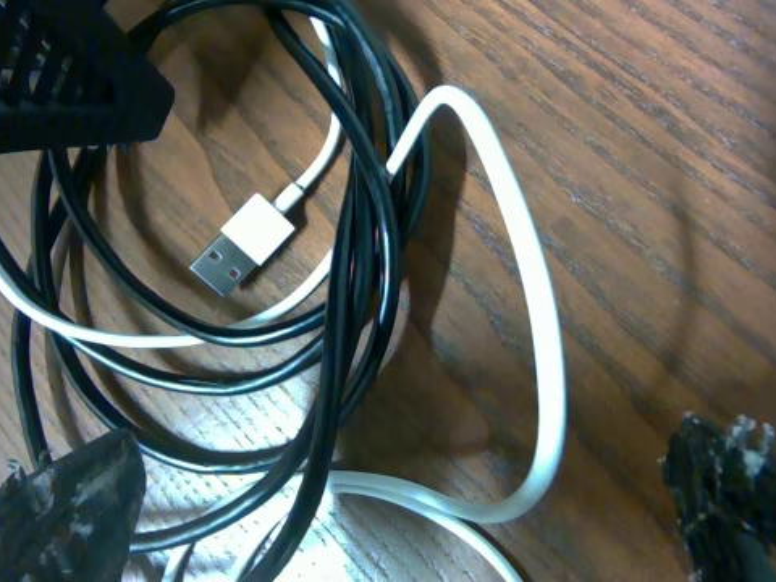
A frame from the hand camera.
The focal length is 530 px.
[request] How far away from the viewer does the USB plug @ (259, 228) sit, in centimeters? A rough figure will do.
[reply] 14 cm.
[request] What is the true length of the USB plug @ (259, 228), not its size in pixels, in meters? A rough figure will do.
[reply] 0.03 m.
